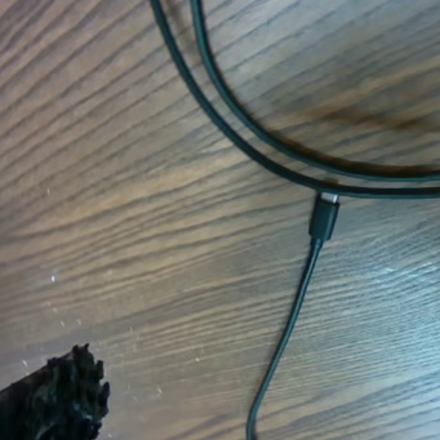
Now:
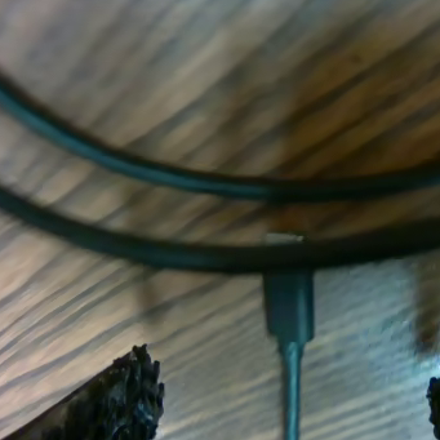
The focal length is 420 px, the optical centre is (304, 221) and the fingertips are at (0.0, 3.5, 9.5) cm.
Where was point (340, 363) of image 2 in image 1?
[335, 258]
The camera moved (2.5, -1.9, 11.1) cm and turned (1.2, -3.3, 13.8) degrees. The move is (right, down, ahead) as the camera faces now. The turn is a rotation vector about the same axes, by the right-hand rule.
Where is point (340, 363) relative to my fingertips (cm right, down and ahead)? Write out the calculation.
In image 1: (335, 258)
Lens distortion: small
Corrected for the turn = (335, 258) rotated by (-1.2, 3.3, -13.8) degrees = (368, 256)
Disparity in y = 256 - 363 = -107 px
Pixels from centre = 256 - 221 = 35 px
Depth = (focal length * move down - pixels from centre * move ahead) / disparity = (420 * (-1.9) - 35 * 11.1) / (-107) = (-798 - 388.5) / (-107) = -1186.5 / (-107) = 11.1 cm
Right of the camera = (x - centre x) * depth / focal length = (340 - 304) * 11.1 / 420 = 1.0 cm
Down from the camera = (y - centre y) * depth / focal length = (363 - 221) * 11.1 / 420 = 3.8 cm
Offset = (right, down, depth) - fingertips = (1.0, 3.8, 11.1) - (0.0, 3.5, 9.5) = (1.0, 0.3, 1.6) cm
Is that point where the fingertips would close? maybe
